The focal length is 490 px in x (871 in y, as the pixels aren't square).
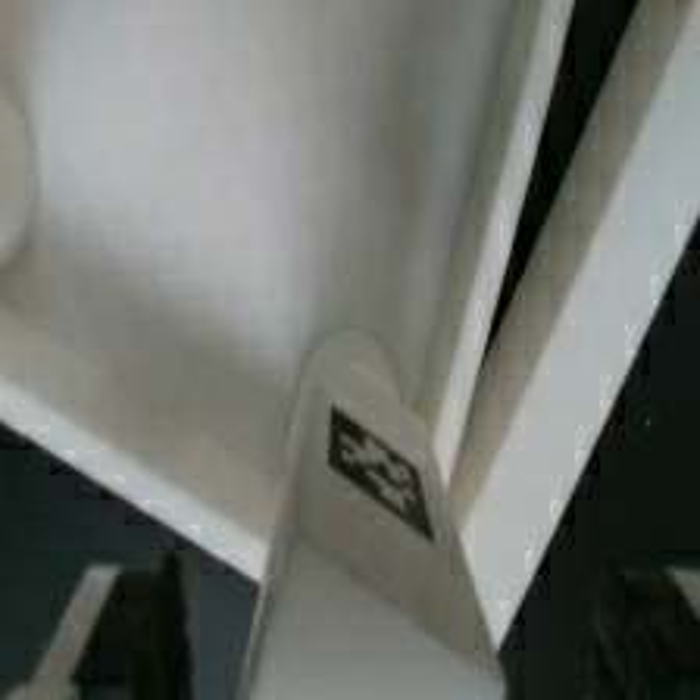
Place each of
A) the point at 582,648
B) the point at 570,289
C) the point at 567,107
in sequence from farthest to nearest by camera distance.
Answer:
the point at 582,648
the point at 567,107
the point at 570,289

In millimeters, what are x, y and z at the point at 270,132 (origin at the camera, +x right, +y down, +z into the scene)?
(-25, -35, 144)

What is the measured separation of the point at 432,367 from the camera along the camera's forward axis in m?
0.150

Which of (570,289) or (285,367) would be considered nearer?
(570,289)

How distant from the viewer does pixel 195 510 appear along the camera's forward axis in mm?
129

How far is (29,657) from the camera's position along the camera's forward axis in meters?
0.162

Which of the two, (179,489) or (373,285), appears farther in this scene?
(373,285)

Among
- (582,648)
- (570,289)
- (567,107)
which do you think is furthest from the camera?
(582,648)

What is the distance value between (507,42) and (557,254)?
38 mm

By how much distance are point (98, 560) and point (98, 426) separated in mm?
43

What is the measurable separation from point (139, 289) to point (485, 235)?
0.100 metres

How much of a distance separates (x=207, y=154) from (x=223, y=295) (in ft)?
0.077

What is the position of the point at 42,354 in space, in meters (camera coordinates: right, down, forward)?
(-0.088, 0.002, 0.139)

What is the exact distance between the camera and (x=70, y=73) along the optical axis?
5.48 inches

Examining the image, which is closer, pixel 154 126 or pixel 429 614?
pixel 429 614

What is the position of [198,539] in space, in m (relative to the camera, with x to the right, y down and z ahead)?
(-0.041, 0.029, 0.130)

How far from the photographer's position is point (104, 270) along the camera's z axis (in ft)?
0.479

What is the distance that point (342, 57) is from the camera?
0.142 metres

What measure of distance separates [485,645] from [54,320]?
13.5 centimetres

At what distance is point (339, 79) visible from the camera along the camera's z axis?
143mm

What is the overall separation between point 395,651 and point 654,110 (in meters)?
0.104

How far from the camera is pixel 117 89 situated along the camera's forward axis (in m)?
0.140

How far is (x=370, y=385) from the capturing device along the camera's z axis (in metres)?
0.124
